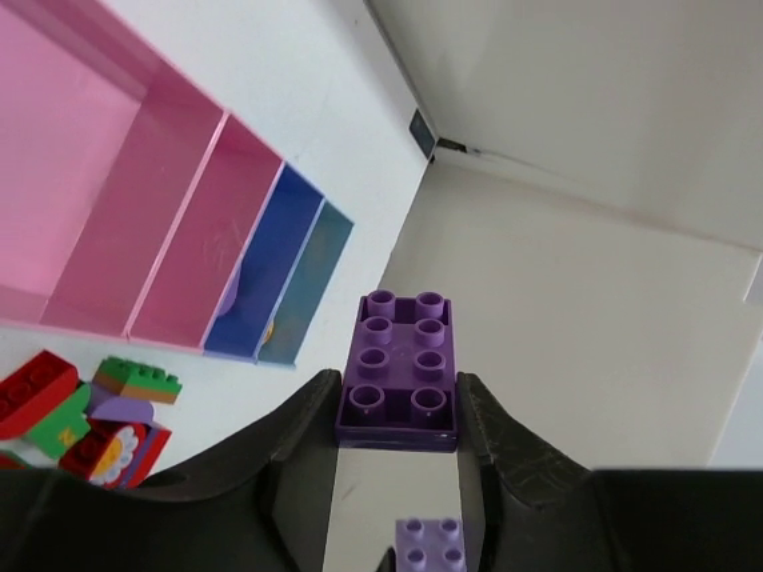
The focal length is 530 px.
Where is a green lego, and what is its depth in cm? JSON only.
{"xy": [63, 427], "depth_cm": 36.5}
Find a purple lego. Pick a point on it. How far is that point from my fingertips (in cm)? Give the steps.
Where the fingertips would meet: pixel (397, 384), depth ≈ 14.9 cm
Purple lego: pixel (398, 400), depth ≈ 14.3 cm
Ahead = object depth − fingertip depth = 14.3 − 14.9 = -0.6 cm
Right of the fingertips ≈ 0.0 cm
Down from the fingertips ≈ 0.4 cm
Straight-line distance = √(ahead² + right² + down²) = √((-0.6)² + 0.0² + 0.4²) = 0.7 cm
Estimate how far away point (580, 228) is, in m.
0.863
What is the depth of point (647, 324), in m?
0.814
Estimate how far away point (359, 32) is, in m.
0.559
